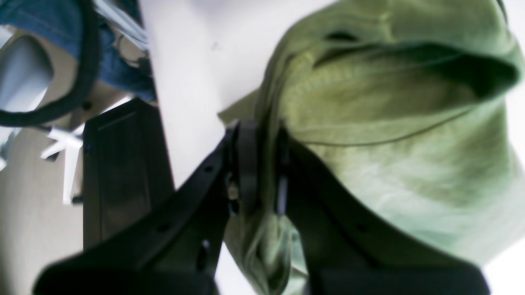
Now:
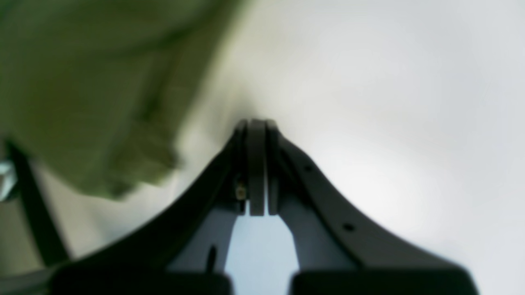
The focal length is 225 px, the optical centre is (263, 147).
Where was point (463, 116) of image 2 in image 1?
out of view
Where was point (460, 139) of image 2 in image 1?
out of view
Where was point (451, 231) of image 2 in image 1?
out of view
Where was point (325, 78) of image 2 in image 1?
out of view
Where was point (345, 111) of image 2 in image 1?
out of view
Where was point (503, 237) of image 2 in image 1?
out of view
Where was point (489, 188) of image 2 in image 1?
out of view
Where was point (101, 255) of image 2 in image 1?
on the gripper
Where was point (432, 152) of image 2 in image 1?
out of view
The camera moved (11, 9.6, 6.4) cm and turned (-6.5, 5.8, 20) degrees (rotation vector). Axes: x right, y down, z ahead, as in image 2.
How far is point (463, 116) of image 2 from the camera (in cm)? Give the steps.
Same point in image 1: out of view, so can't triangulate
Estimated depth ≈ 11.5 cm
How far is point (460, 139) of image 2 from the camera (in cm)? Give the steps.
Same point in image 1: out of view, so can't triangulate
Estimated depth ≈ 11.5 cm
